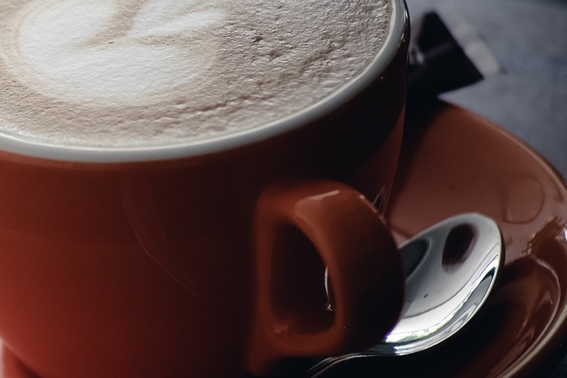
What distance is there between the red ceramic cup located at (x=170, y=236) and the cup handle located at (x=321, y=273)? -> ~3.3 cm
